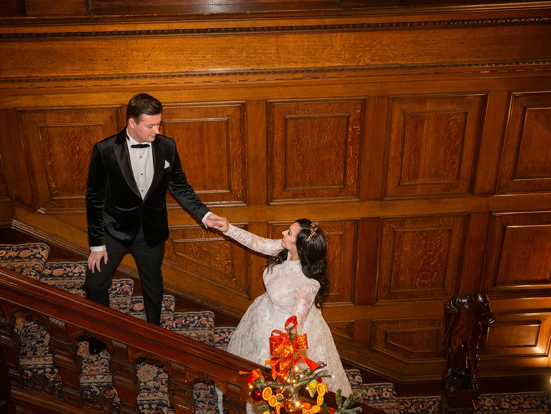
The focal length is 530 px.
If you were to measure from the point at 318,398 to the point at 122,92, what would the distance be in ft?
8.83

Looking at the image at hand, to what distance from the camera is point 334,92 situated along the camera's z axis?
4212mm

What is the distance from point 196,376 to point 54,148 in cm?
231

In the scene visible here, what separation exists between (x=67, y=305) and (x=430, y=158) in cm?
317

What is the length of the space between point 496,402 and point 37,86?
16.7 ft

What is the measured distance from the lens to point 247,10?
3955mm

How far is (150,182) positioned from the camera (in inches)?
135

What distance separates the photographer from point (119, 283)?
4228 millimetres

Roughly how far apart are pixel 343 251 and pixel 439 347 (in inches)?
58.9

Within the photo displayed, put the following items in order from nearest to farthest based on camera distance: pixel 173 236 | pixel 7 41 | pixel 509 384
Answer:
1. pixel 7 41
2. pixel 173 236
3. pixel 509 384

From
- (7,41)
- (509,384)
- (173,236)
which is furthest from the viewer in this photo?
(509,384)

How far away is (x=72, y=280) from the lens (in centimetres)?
397

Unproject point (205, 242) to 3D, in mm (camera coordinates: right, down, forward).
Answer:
(-597, 297, 4510)

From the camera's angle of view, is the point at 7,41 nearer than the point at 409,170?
Yes

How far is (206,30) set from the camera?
12.7ft

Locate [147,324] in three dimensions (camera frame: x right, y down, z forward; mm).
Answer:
(-621, 565, 2565)

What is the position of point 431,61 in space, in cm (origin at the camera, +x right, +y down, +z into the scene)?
(121, -113, 418)

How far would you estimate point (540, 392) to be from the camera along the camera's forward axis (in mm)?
5507

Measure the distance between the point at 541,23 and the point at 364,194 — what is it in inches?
73.8

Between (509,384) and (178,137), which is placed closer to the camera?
(178,137)

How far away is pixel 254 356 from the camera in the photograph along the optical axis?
351 cm

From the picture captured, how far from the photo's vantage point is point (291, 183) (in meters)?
4.46

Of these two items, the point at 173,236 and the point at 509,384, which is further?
the point at 509,384
